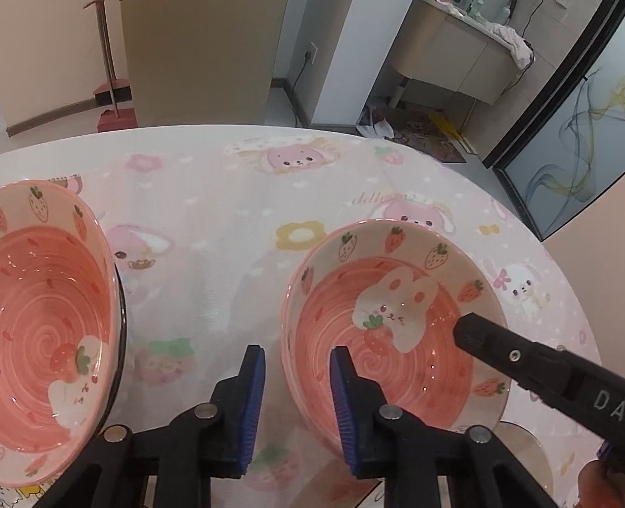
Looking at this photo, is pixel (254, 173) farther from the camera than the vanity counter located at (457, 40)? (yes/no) no
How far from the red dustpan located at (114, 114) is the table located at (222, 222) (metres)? 1.369
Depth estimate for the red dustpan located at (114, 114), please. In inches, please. 42.0
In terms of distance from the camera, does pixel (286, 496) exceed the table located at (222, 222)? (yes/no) no
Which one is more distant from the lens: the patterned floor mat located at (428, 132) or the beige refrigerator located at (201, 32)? patterned floor mat
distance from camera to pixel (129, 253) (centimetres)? 16.3
